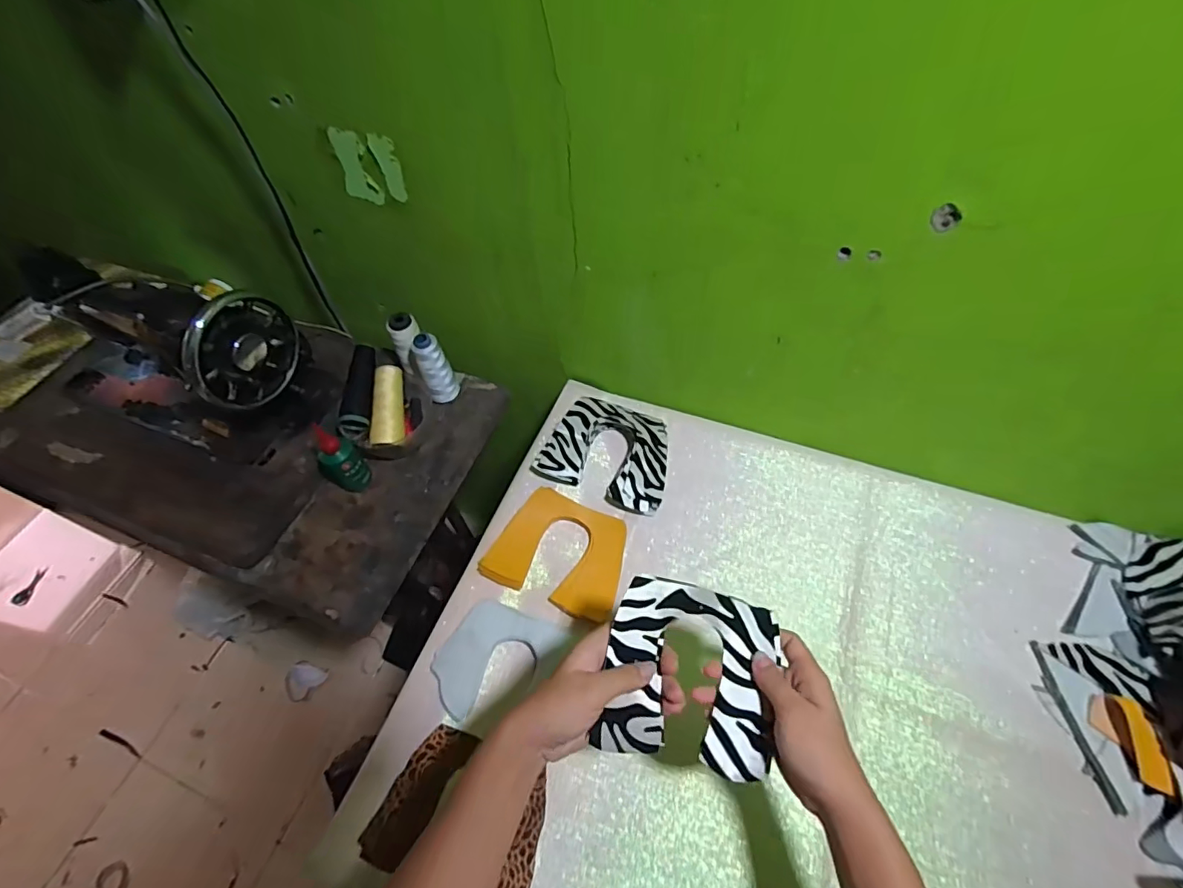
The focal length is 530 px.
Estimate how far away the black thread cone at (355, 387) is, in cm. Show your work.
Edge pixels: (367, 345), (350, 439)
Physical size ≈ 12.7 cm
Apparent size = √((367 - 350)² + (439 - 345)²) = 96 px
Depth = focal length · physical size / apparent size = 530 · 12.7 / 96 = 70.1 cm
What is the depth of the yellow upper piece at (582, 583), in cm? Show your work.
Edge pixels: (487, 549), (614, 605)
Physical size ≈ 16.5 cm
Apparent size = √((614 - 487)² + (605 - 549)²) = 139 px
Depth = focal length · physical size / apparent size = 530 · 16.5 / 139 = 62.9 cm
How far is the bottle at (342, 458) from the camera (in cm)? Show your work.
Edge pixels: (314, 424), (366, 488)
Physical size ≈ 10.3 cm
Apparent size = √((366 - 314)² + (488 - 424)²) = 82 px
Depth = focal length · physical size / apparent size = 530 · 10.3 / 82 = 66.6 cm
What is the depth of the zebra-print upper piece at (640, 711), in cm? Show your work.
Edge pixels: (611, 623), (787, 664)
Physical size ≈ 13.7 cm
Apparent size = √((787 - 611)² + (664 - 623)²) = 181 px
Depth = focal length · physical size / apparent size = 530 · 13.7 / 181 = 40.1 cm
